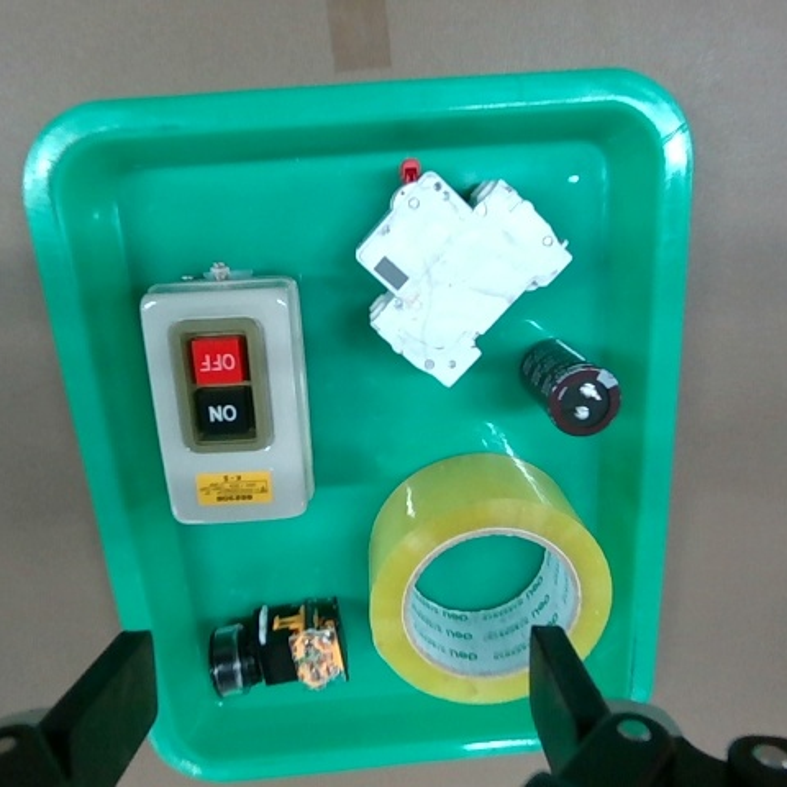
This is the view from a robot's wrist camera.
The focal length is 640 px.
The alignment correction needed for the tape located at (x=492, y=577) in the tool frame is 67 millimetres right and 48 millimetres down.
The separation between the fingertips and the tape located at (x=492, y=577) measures 191 millimetres.
